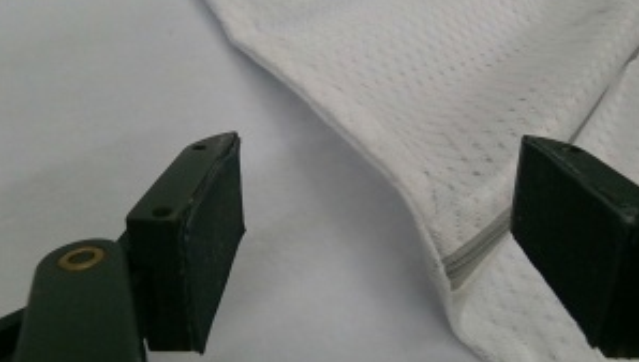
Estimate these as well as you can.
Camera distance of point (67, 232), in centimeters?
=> 13.3 cm
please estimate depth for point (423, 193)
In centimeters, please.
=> 15.9 cm
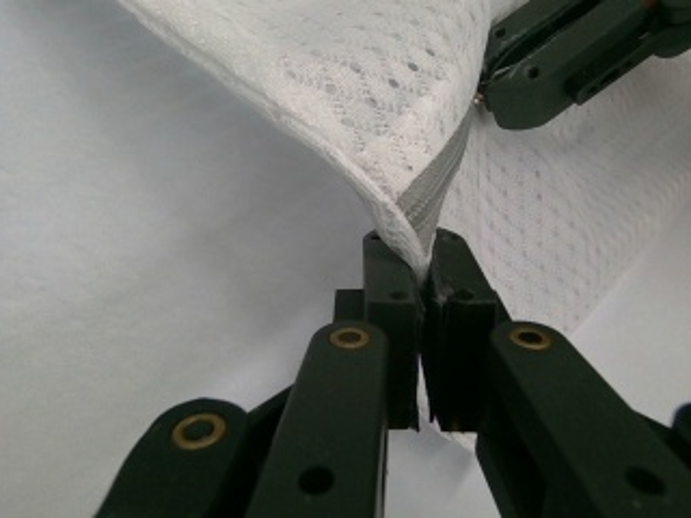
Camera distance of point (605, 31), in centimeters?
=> 11.0 cm
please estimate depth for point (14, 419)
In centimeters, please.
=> 9.7 cm
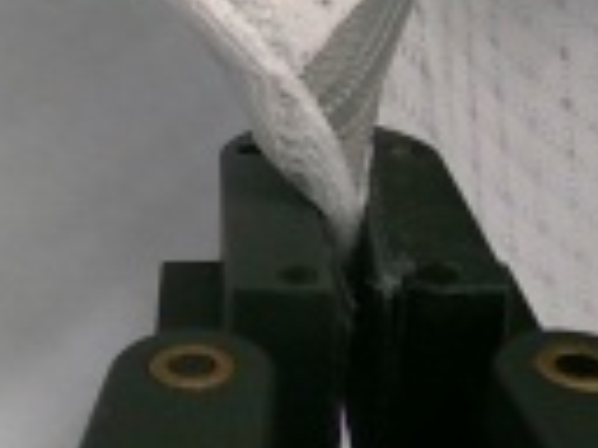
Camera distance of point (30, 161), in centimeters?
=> 12.3 cm
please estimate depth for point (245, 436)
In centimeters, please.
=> 6.2 cm
